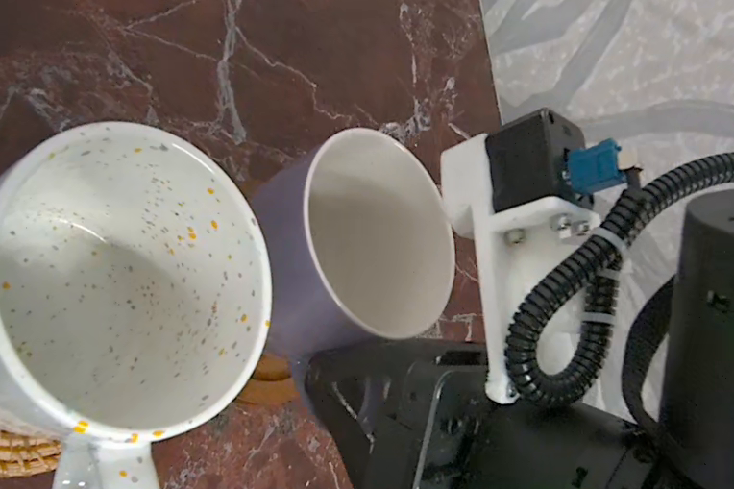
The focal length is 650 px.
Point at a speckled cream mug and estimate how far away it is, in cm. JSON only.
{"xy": [125, 285], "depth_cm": 27.2}
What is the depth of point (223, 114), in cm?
34.5
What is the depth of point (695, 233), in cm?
14.5
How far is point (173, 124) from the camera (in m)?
0.323
